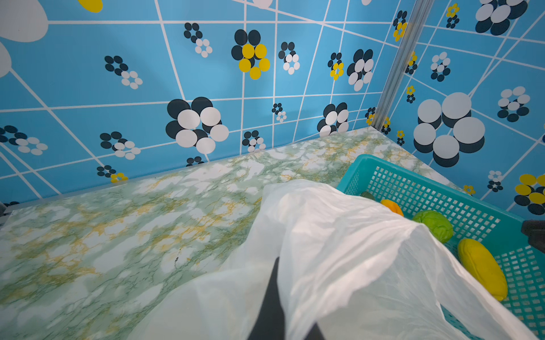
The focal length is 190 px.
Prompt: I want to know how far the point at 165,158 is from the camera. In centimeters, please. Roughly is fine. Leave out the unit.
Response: 55

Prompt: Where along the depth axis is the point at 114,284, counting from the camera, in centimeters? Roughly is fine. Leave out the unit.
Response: 34

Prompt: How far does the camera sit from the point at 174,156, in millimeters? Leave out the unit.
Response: 561

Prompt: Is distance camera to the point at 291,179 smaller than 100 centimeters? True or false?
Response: True

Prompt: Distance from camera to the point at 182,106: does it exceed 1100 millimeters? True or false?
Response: False

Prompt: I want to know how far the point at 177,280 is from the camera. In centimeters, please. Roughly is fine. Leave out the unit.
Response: 35

